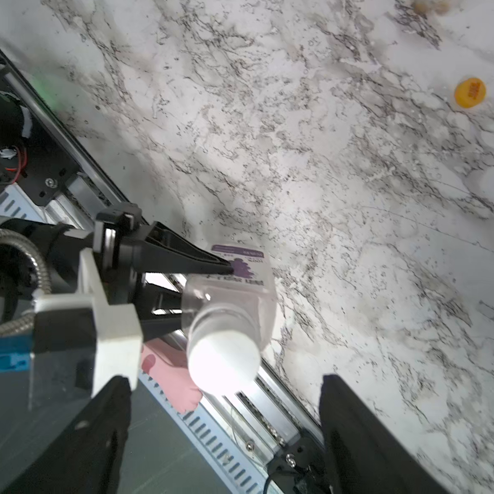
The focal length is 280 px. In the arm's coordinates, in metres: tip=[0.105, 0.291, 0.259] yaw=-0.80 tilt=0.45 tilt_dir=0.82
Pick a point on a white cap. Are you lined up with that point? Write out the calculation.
White cap: at (224, 358)
Going straight down, the gripper lands at: (233, 339)
Gap right in the picture: about -0.005 m
Gap up in the picture: about -0.009 m
Picture right, in the arm's axes = (cos(yaw), sin(yaw)) = (cos(-0.80), sin(-0.80)) = (0.697, -0.717)
Picture up, in the arm's axes = (-sin(yaw), cos(yaw)) = (0.717, 0.697)
Move = gap right * picture right + gap up * picture up = -0.005 * (0.697, -0.717) + (-0.009) * (0.717, 0.697) = (-0.010, -0.003) m
New position = tip + move = (0.105, 0.291) + (-0.010, -0.003) = (0.095, 0.288) m
Distance to move = sqrt((-0.010)^2 + (-0.003)^2) = 0.010 m
Lined up (within 0.02 m)? 0.010 < 0.02, so yes
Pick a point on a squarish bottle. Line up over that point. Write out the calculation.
Squarish bottle: at (219, 307)
Going straight down, the gripper lands at: (233, 339)
Gap right in the picture: about -0.009 m
Gap up in the picture: about 0.011 m
Picture right, in the arm's axes = (cos(yaw), sin(yaw)) = (cos(-0.80), sin(-0.80)) = (0.697, -0.717)
Picture up, in the arm's axes = (-sin(yaw), cos(yaw)) = (0.717, 0.697)
Move = gap right * picture right + gap up * picture up = -0.009 * (0.697, -0.717) + 0.011 * (0.717, 0.697) = (0.002, 0.014) m
New position = tip + move = (0.105, 0.291) + (0.002, 0.014) = (0.107, 0.305) m
Distance to move = sqrt(0.002^2 + 0.014^2) = 0.014 m
Already lined up (within 0.02 m)? 0.014 < 0.02, so yes
